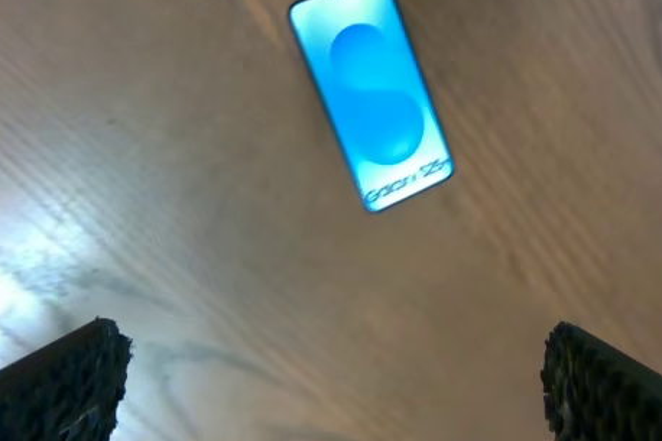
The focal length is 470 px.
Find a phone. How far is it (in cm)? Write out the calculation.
Location: (346, 20)
Endpoints: (327, 110), (420, 73)
Apparent size = √((420 − 327)² + (110 − 73)²) = 100 px
Physical size ≈ 7.3 cm
Depth = focal length × physical size / apparent size = 470 × 7.3 / 100 = 34.3 cm
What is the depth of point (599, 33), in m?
0.39
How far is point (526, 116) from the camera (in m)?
0.38
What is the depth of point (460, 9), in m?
0.35
